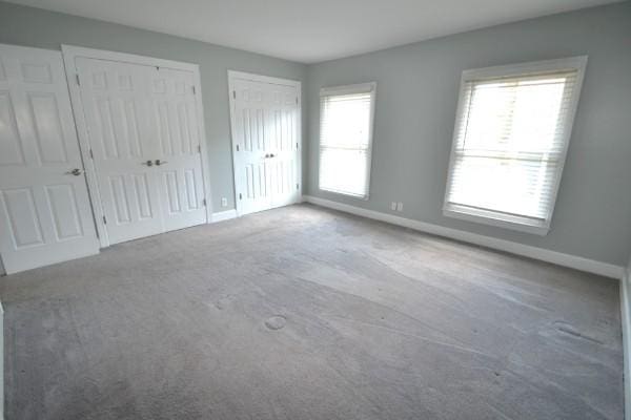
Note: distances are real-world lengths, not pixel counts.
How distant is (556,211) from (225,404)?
364 centimetres

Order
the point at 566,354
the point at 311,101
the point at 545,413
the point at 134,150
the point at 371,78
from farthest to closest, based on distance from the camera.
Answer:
the point at 311,101 → the point at 371,78 → the point at 134,150 → the point at 566,354 → the point at 545,413

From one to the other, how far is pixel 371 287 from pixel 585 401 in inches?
59.7

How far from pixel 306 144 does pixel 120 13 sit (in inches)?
132

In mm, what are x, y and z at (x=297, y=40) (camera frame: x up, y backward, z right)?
(2286, -3729, -248)

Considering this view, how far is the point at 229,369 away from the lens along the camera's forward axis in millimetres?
1733

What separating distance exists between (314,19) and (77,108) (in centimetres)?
279

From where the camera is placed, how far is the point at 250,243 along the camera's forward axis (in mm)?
3689

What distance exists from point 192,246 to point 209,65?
260 cm

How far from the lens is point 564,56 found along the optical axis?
2797mm

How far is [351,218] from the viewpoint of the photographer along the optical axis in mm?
4762

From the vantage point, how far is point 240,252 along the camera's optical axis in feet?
11.2

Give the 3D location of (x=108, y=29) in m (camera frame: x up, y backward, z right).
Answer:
(2.05, -3.15, -2.35)

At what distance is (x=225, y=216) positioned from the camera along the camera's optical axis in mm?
4621

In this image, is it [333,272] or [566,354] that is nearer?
[566,354]

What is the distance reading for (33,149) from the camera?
284 cm

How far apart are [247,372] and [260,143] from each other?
3862mm

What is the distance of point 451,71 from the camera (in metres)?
3.53

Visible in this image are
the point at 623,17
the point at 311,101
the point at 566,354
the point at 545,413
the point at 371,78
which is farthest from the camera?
the point at 311,101

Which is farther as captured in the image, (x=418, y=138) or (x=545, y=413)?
(x=418, y=138)

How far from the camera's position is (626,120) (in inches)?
103

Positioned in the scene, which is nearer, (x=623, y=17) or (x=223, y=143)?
(x=623, y=17)

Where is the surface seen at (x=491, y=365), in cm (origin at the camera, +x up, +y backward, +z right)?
(-100, -178, 113)
